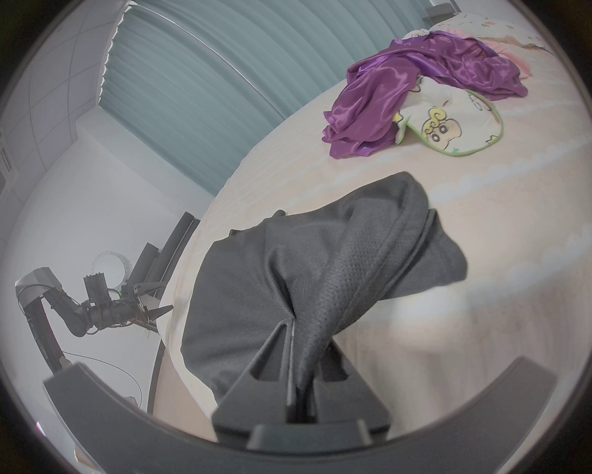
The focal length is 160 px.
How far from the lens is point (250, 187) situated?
0.456m

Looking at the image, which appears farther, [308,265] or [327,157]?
[327,157]

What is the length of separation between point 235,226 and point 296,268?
0.272 metres

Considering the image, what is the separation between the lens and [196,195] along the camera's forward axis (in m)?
2.104

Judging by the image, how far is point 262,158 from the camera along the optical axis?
616 mm

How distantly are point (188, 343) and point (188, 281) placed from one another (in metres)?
0.288

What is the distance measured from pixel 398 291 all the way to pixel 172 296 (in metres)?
0.666

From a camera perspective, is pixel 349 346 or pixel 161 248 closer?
pixel 349 346

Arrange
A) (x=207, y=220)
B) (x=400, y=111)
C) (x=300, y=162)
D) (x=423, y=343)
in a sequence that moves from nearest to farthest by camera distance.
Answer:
1. (x=423, y=343)
2. (x=400, y=111)
3. (x=300, y=162)
4. (x=207, y=220)

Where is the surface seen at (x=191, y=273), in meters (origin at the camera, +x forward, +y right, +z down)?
(0.426, -0.312, 0.108)

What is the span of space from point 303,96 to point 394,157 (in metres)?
1.478

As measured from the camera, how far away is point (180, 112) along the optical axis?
4.055ft

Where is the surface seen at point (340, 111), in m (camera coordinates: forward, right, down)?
(0.163, 0.057, -0.157)

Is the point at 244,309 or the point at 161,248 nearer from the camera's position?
the point at 244,309

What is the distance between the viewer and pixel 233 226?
361mm

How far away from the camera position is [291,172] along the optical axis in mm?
305

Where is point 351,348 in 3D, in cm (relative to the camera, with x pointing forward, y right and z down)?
(8.5, 3.5, 7.0)

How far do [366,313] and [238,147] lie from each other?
1976mm

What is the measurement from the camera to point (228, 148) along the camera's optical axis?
1.630m

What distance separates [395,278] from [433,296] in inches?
1.04

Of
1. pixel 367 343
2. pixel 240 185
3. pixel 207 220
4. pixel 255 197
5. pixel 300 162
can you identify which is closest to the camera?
pixel 367 343

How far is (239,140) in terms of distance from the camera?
60.69 inches

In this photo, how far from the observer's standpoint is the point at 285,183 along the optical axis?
0.293m
